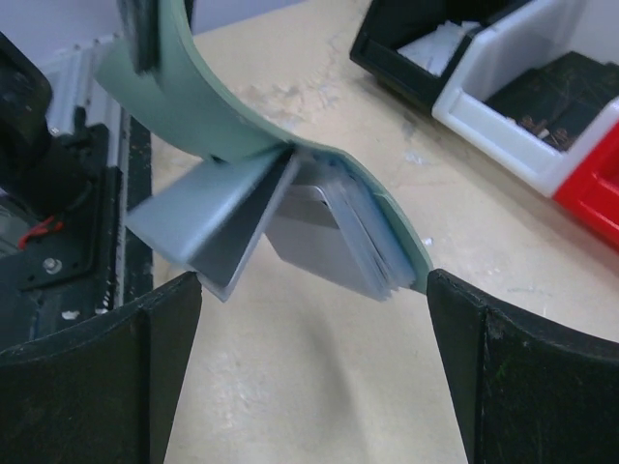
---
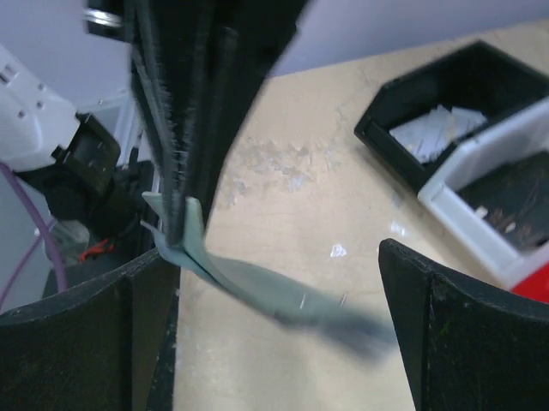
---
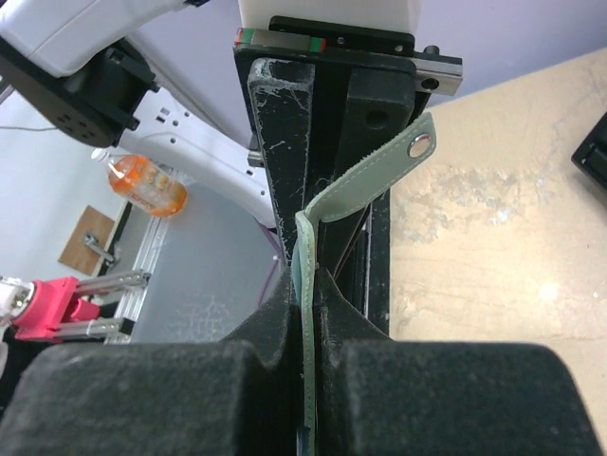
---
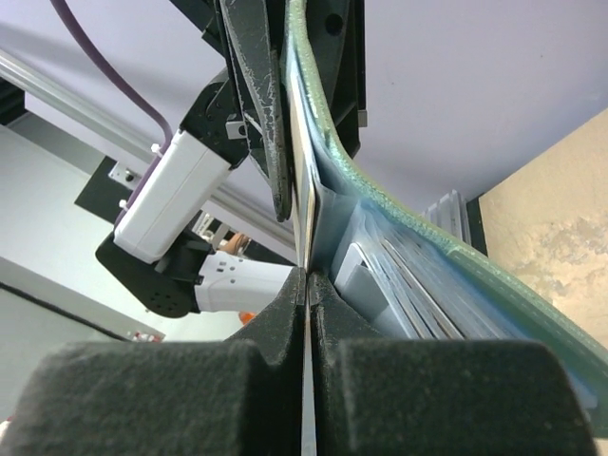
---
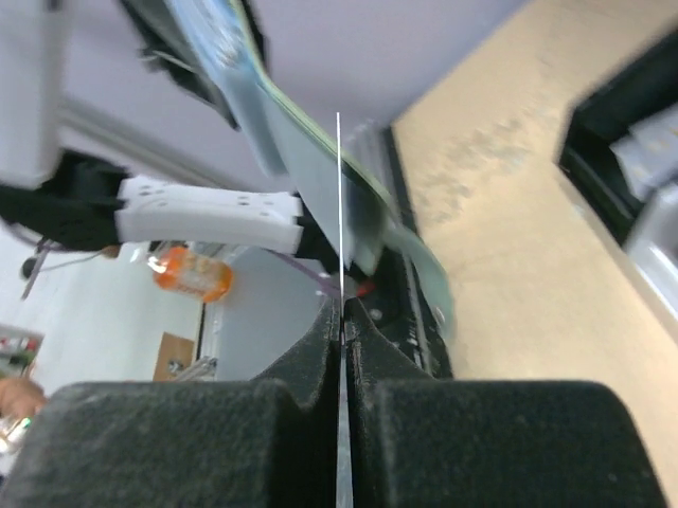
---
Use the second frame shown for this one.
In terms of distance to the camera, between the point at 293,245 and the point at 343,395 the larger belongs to the point at 293,245.
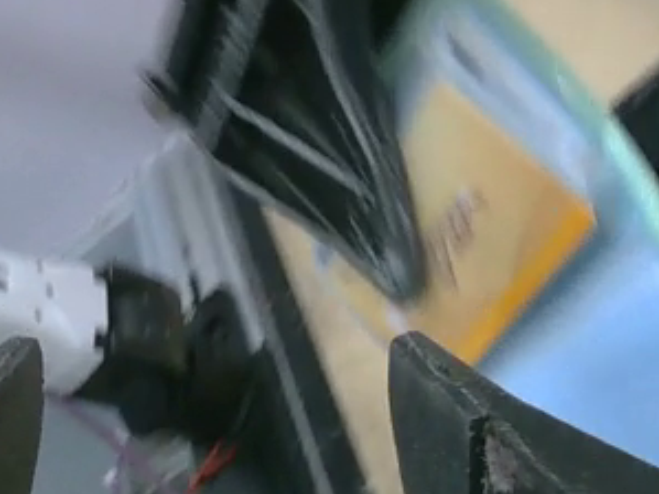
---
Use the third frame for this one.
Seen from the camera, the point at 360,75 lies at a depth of 11.8 cm.
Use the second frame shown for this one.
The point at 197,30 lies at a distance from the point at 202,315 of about 30.8 cm.
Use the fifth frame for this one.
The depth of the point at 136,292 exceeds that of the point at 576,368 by 247.6 cm.
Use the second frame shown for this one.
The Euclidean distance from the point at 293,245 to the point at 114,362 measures 29.3 cm.
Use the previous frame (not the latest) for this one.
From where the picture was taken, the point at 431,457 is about 3.0 cm away.
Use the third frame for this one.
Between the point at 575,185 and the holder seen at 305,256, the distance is 45.4 cm.
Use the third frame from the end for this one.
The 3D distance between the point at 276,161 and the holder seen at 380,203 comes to 6.4 cm.
